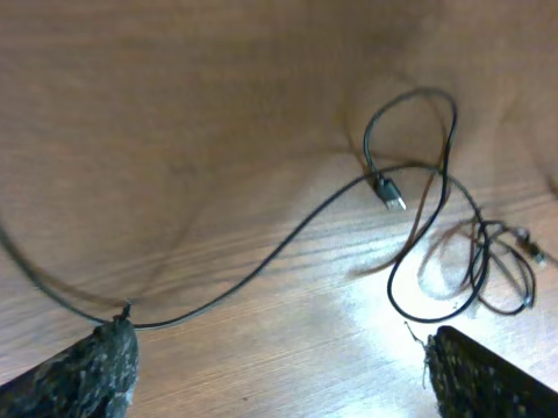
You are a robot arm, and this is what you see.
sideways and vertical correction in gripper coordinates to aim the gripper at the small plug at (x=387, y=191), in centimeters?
right: 7.5cm, down: 4.3cm
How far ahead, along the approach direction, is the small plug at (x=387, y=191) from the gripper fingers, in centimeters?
about 19.8cm
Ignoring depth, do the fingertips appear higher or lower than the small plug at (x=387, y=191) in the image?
lower
